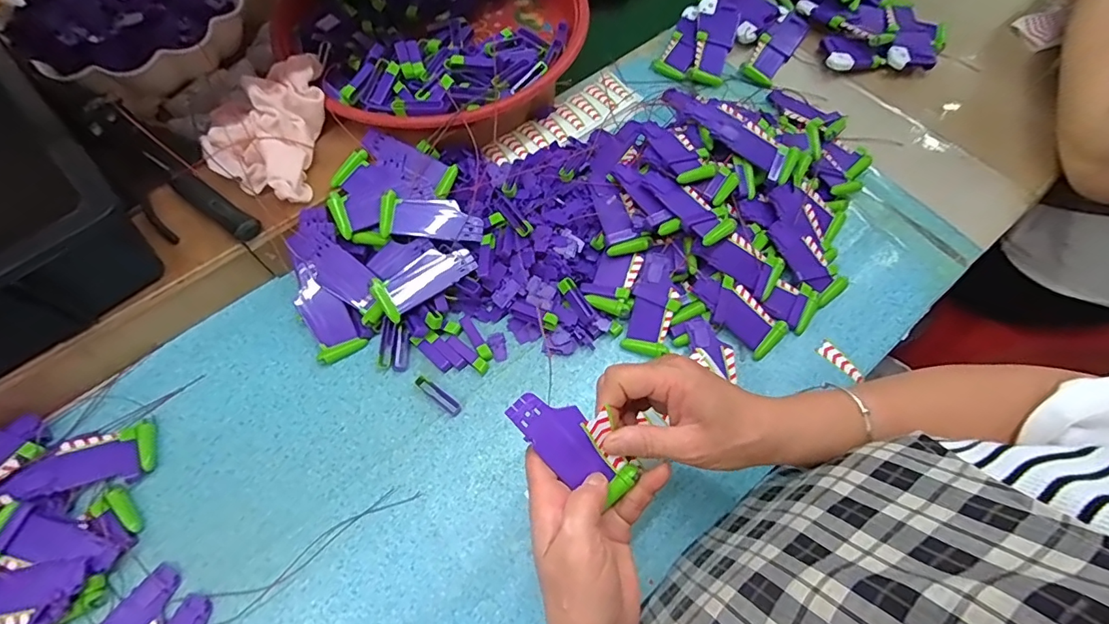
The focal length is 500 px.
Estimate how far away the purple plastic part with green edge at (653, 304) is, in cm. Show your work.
Endpoints: (666, 252), (642, 355)
True span: about 9.6 cm
Apparent span = sqrt((666 - 642)^2 + (355 - 252)^2) = 106 px
Distance = focal length * true span / apparent span = 500 * 9.6 / 106 = 45.3 cm
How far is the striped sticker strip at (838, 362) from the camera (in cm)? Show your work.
Endpoints: (821, 345), (861, 381)
True span: about 5.0 cm
Apparent span = sqrt((861 - 821)^2 + (381 - 345)^2) = 54 px
Distance = focal length * true span / apparent span = 500 * 5.0 / 54 = 46.3 cm
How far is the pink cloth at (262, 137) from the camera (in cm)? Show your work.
Endpoints: (292, 56), (292, 203)
True span: about 13.1 cm
Apparent span = 203 - 56 = 147 px
Distance = focal length * true span / apparent span = 500 * 13.1 / 147 = 44.6 cm
